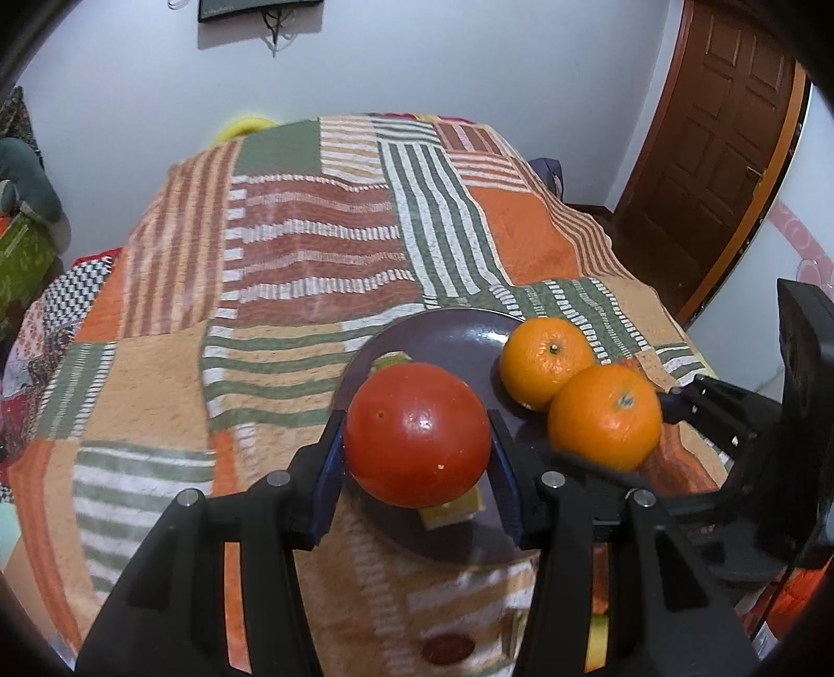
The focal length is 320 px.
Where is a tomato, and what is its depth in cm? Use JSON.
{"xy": [418, 440], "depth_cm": 8.6}
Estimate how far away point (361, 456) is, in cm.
9.0
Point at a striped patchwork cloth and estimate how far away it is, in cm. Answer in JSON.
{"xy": [285, 243], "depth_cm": 28.9}
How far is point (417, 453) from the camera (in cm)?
8.6
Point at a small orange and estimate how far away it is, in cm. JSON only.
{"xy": [546, 351], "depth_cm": 19.3}
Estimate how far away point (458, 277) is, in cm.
32.9
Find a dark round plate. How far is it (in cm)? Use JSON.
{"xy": [464, 341], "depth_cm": 24.6}
